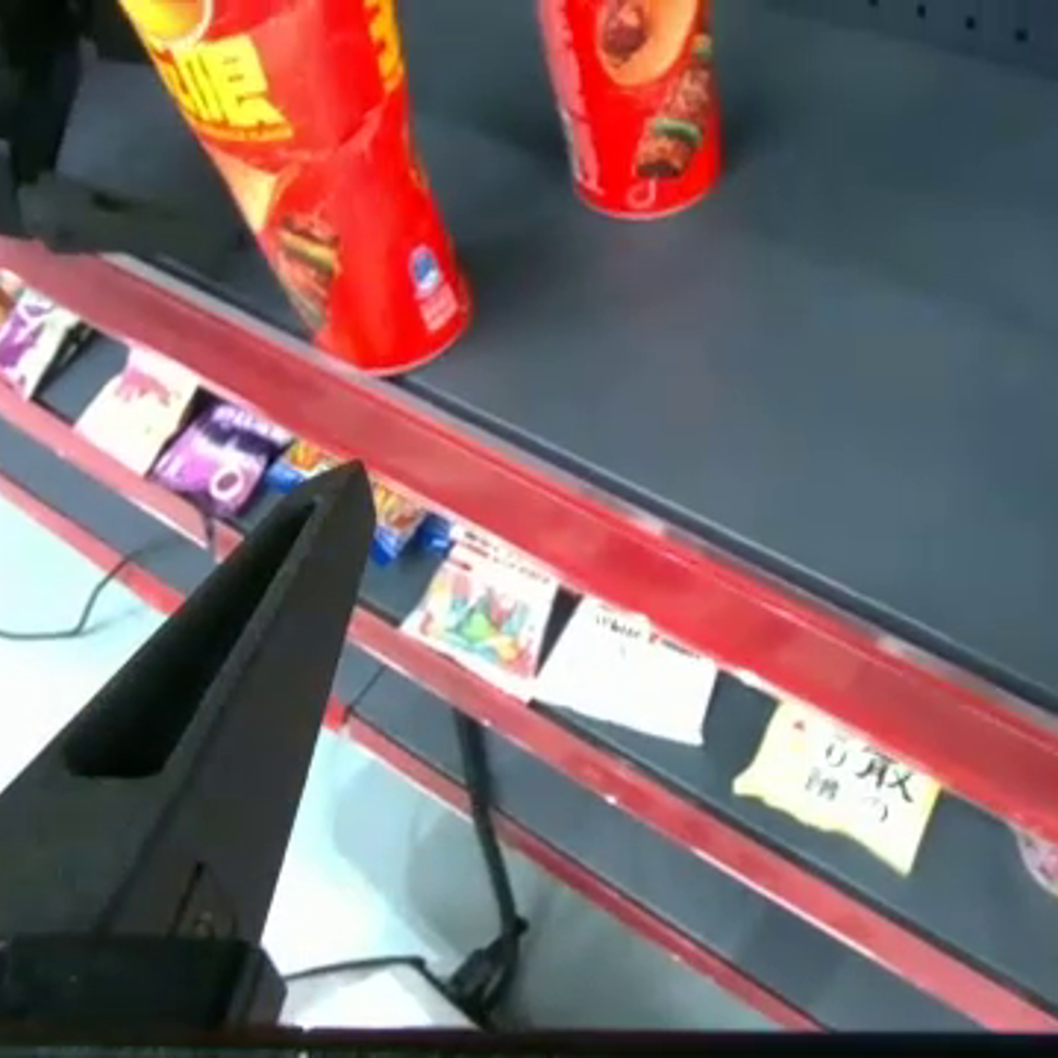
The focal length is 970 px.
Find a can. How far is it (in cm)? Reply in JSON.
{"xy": [624, 45], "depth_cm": 33.4}
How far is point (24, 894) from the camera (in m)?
0.067
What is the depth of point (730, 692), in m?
0.737
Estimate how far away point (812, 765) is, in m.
0.685
